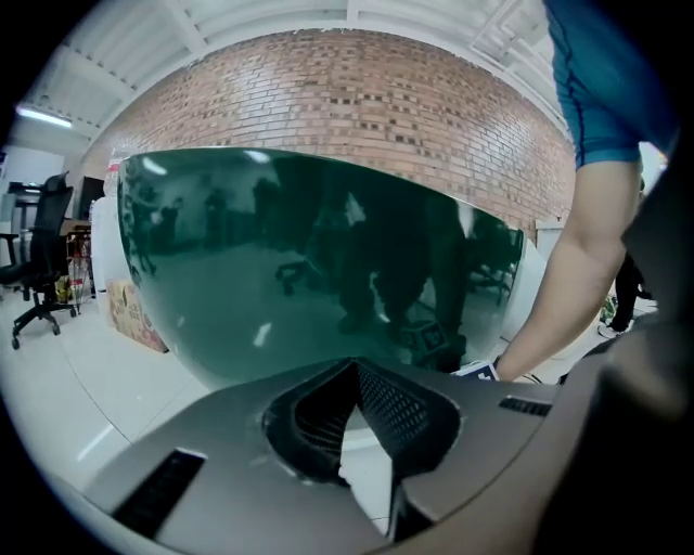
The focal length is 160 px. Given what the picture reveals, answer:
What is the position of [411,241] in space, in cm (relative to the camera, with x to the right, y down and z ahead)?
(8.0, -4.1, 21.0)

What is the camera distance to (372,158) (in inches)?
31.90

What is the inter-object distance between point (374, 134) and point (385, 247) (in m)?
0.972

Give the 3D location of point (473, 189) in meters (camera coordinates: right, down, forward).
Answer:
(0.814, -0.555, 0.875)

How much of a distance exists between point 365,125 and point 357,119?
6.4 cm

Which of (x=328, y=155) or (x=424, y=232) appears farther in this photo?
(x=328, y=155)

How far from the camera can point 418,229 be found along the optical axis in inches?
8.22

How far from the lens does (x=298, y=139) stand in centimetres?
76.2

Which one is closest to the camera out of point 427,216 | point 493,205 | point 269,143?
point 427,216

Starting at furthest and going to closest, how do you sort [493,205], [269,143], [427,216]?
1. [493,205]
2. [269,143]
3. [427,216]

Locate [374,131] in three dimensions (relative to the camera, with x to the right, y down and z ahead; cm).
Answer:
(13.6, -82.7, 78.3)

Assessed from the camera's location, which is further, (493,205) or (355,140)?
(493,205)

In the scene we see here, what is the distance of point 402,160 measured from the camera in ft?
2.697

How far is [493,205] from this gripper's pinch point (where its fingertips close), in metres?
1.390

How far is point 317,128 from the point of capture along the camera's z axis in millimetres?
759

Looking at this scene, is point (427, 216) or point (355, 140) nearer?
point (427, 216)

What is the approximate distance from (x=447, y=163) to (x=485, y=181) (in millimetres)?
339

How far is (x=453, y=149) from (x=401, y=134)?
0.375 metres

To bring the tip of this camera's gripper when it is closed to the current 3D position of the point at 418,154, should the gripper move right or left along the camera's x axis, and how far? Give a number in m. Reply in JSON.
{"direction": "right", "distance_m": 0.392}

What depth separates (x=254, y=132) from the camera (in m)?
0.729

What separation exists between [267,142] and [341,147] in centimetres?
44.3

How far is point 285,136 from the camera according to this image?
75.2 cm

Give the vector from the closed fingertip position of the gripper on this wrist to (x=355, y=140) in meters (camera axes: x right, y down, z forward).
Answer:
(0.013, -0.807, 0.676)

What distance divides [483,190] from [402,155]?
62.4cm

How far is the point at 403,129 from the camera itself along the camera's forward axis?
788 mm

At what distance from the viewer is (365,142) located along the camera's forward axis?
792 millimetres
